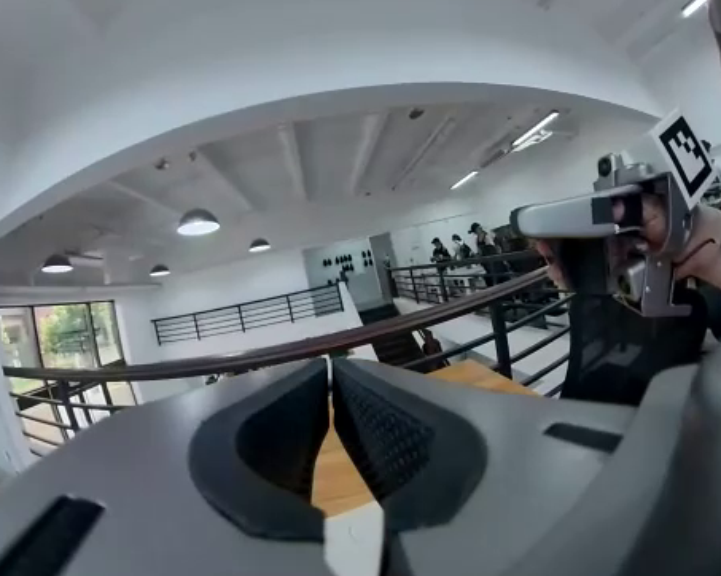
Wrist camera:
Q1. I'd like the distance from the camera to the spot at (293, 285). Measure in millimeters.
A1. approx. 6893 mm

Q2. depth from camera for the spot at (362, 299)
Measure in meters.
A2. approx. 7.643 m

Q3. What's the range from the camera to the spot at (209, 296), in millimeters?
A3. approx. 6383 mm

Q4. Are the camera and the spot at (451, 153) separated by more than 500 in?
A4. no

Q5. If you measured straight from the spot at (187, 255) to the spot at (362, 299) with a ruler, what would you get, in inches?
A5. approx. 215.9 in

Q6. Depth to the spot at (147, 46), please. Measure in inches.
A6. approx. 27.2 in

